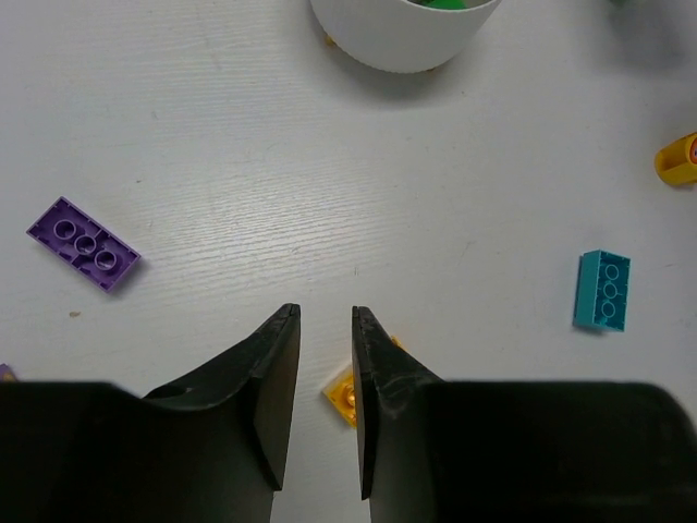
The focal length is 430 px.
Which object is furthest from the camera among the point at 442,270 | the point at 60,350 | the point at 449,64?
the point at 449,64

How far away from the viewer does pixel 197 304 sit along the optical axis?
0.304m

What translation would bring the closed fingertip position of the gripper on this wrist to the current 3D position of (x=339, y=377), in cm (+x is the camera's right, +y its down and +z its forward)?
(0.5, 6.6, 16.8)

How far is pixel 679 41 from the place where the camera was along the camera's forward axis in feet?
1.436

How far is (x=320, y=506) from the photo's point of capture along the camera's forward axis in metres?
0.303

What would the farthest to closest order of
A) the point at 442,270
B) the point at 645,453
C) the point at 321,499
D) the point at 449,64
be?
the point at 449,64, the point at 442,270, the point at 321,499, the point at 645,453

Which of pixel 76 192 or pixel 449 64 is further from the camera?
pixel 449 64

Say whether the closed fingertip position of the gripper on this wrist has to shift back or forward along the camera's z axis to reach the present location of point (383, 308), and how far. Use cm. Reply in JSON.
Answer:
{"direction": "forward", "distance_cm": 18.3}

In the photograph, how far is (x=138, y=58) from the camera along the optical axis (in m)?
0.319

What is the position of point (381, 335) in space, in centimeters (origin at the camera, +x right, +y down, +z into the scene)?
(1.1, 1.8, 11.2)

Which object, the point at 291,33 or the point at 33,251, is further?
the point at 291,33

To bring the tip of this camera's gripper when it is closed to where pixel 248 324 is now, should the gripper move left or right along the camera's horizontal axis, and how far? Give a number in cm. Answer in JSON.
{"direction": "left", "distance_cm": 6.1}

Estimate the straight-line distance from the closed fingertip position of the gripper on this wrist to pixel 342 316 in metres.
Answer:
0.177

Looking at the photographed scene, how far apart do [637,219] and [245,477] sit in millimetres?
443

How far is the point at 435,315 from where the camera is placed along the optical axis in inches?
13.39

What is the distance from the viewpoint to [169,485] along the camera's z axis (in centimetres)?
5.1

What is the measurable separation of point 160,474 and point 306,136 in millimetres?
316

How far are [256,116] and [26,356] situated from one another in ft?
0.761

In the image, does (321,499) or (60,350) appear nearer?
(60,350)

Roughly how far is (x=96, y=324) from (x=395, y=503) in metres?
0.284

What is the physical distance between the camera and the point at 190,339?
0.300 metres

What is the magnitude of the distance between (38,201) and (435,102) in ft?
1.031

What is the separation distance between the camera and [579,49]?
1.343 feet

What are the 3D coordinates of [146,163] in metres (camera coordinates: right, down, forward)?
(-0.141, -0.074, 0.310)

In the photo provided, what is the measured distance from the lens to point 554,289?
366 mm

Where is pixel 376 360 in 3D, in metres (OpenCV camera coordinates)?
(0.008, 0.021, 0.094)

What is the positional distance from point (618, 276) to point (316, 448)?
0.932 feet
